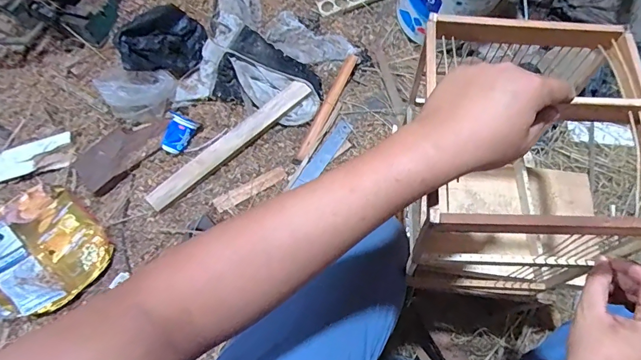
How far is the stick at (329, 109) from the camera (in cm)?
101.7
